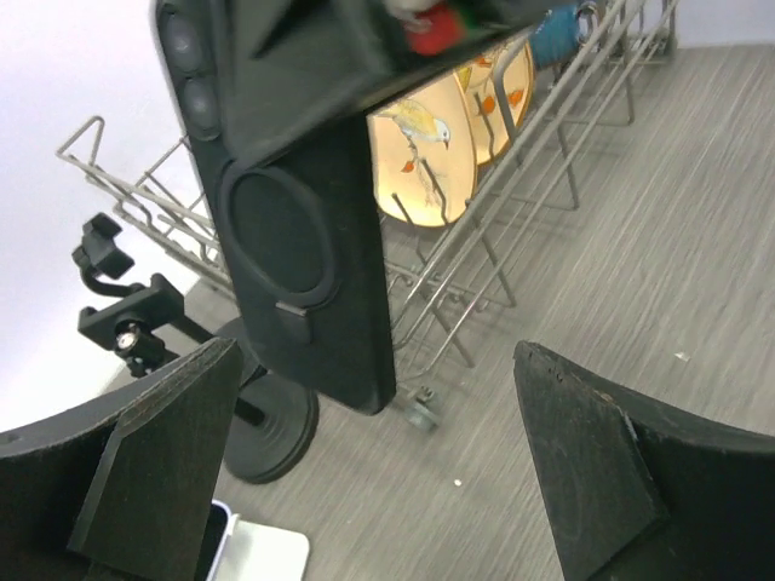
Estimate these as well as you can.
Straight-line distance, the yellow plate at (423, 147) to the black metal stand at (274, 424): 295mm.
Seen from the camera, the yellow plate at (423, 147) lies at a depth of 444mm.
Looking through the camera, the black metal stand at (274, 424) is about 446mm away.
